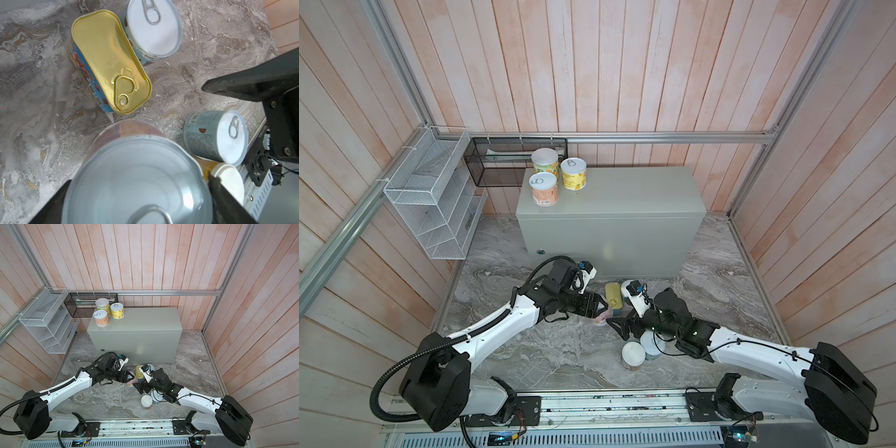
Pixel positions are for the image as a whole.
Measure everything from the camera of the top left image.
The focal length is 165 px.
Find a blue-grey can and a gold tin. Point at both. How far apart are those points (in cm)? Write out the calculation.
Blue-grey can: at (215, 137), depth ≈ 22.4 cm
Gold tin: at (111, 60), depth ≈ 17.2 cm
Difference across the image ≈ 15.9 cm
Depth difference = 22.4 - 17.2 = 5.2 cm
Straight-line distance = √(difference across the image² + depth difference²) = √(15.9² + 5.2²) = 16.7 cm
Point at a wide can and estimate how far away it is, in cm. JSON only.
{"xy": [154, 25], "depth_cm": 19.0}
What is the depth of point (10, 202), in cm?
15.7
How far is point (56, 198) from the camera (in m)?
0.077
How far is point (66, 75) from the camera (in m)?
0.193
